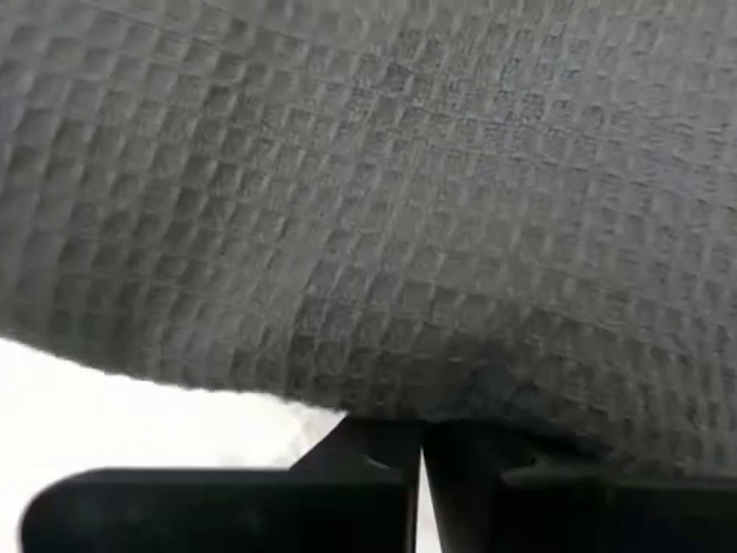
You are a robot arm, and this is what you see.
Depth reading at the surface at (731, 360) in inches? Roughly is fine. Around 3 inches.
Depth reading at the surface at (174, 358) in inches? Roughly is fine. Around 3 inches.
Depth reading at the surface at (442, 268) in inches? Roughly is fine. Around 3 inches.
